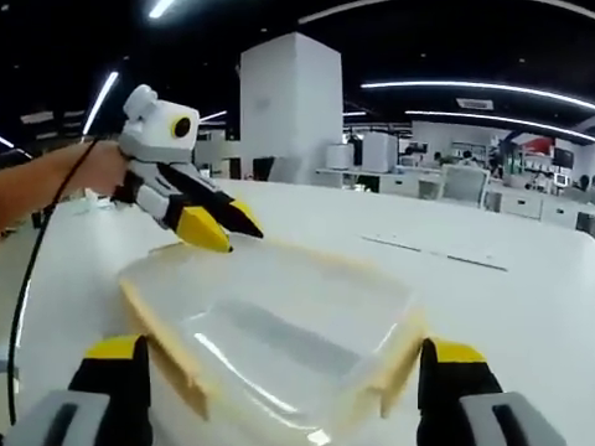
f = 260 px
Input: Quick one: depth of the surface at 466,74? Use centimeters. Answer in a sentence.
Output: Looking through the camera, the surface at 466,74 is about 330.2 cm away.
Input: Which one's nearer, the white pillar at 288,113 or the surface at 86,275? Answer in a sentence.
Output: Out of the white pillar at 288,113 and the surface at 86,275, closest to the camera is the surface at 86,275.
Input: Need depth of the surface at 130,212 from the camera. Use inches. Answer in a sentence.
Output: In camera coordinates, the surface at 130,212 has a depth of 30.3 in.
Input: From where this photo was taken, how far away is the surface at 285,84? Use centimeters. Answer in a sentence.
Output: Along the camera's viewing axis, the surface at 285,84 is 290.0 cm out.
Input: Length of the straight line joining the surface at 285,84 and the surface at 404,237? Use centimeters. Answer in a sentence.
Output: The surface at 404,237 lies at a distance from the surface at 285,84 of about 297.1 cm.
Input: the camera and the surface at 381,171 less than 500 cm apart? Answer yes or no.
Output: yes
